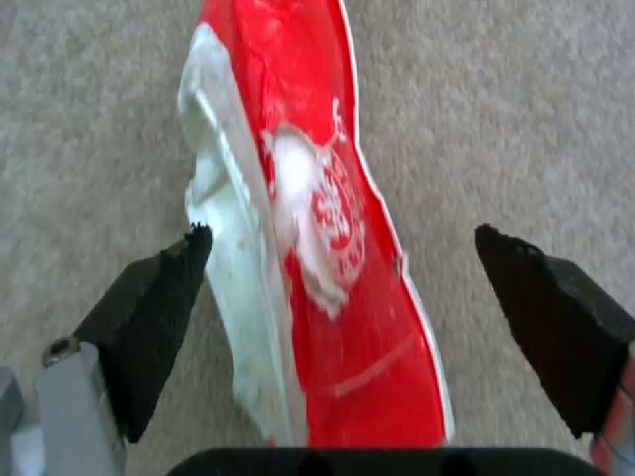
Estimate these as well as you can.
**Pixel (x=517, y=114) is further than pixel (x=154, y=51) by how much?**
33 mm

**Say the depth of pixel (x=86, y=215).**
139 mm

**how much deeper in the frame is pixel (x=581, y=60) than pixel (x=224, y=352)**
49 mm

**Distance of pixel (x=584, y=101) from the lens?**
192 mm

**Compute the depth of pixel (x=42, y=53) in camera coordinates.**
142 mm

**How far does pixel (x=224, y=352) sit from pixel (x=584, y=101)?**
232 mm

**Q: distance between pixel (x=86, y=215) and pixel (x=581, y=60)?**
278 mm

